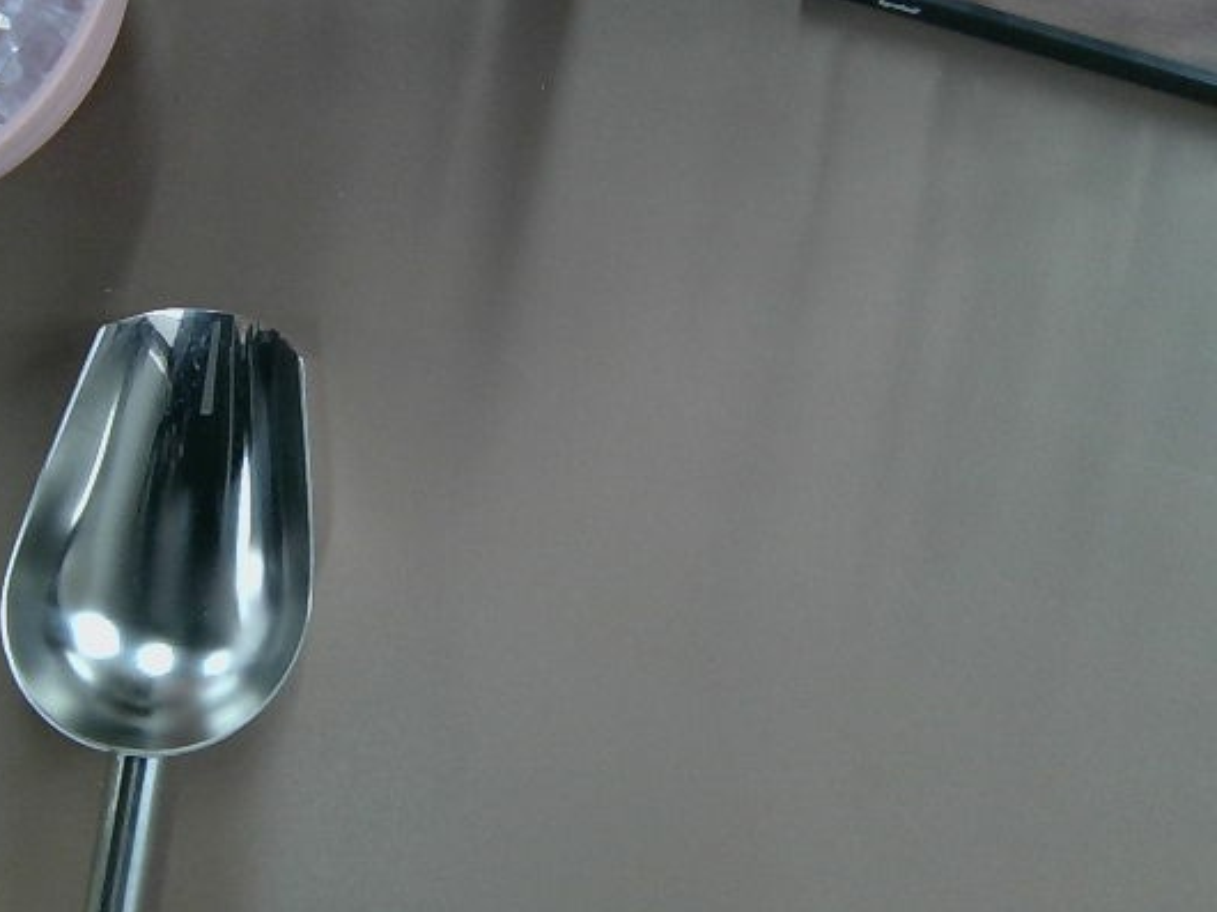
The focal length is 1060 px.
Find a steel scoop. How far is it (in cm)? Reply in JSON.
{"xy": [164, 552], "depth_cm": 35.0}
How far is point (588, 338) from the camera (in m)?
0.389
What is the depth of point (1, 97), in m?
0.311
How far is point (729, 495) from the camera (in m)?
0.393
